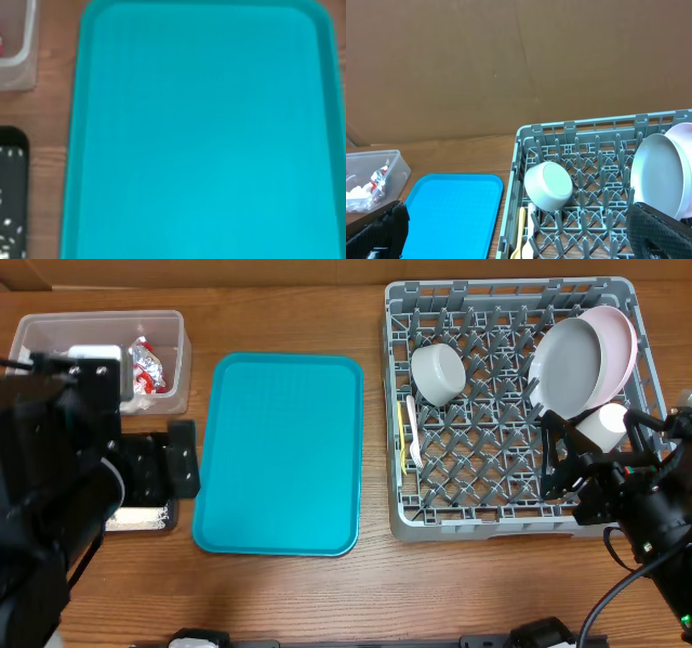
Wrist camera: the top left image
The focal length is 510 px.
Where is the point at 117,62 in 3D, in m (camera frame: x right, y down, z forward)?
(-0.067, -0.080, 0.597)

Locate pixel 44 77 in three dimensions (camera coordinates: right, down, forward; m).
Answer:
(-0.154, -0.063, 0.589)

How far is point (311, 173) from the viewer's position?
22.42 inches

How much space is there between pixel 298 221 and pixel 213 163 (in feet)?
0.354

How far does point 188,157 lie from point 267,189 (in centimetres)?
9.2

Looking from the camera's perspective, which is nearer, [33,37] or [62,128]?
[33,37]

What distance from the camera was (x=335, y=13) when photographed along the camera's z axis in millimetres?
640

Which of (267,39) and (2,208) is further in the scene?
(267,39)

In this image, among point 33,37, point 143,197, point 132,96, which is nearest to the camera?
point 33,37

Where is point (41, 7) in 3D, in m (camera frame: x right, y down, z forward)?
(-0.167, -0.155, 0.619)

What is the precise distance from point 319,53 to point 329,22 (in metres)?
0.039

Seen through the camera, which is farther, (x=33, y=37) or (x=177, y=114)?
(x=177, y=114)

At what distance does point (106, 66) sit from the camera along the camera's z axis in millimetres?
595

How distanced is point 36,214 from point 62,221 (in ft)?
0.112

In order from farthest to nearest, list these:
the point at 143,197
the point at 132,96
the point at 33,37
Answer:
the point at 132,96
the point at 143,197
the point at 33,37

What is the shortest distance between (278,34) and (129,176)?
25.2 centimetres

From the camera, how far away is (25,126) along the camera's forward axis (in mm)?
568

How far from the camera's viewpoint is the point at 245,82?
599 mm

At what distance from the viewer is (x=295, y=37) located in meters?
0.621

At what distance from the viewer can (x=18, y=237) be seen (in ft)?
1.731

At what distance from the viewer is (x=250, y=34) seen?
619 millimetres

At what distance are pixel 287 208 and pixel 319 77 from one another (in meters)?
0.163

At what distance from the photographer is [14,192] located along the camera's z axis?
543mm
